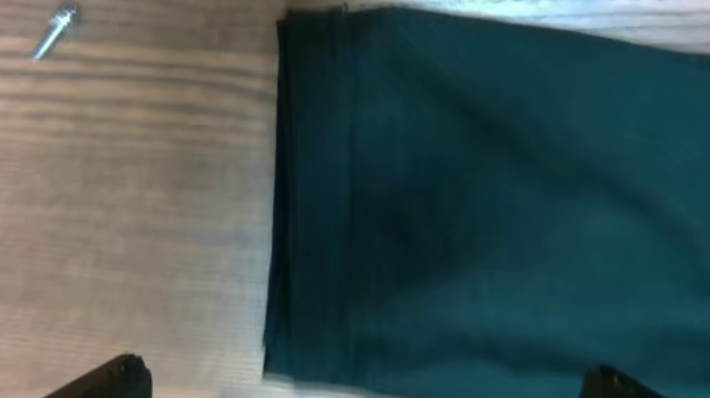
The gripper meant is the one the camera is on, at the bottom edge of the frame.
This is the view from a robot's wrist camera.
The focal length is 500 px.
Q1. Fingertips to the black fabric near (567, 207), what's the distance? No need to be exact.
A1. 12 cm

